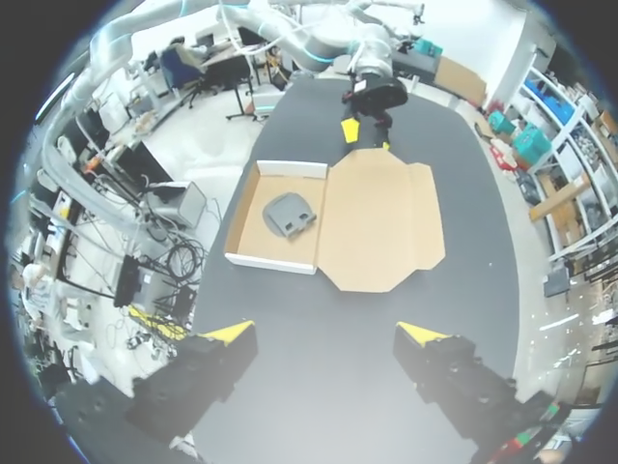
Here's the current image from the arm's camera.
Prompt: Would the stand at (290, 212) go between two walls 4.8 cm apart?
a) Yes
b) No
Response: b

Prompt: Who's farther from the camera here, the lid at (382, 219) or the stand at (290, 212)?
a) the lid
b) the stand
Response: b

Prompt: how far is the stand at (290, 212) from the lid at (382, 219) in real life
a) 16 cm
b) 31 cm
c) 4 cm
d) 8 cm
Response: a

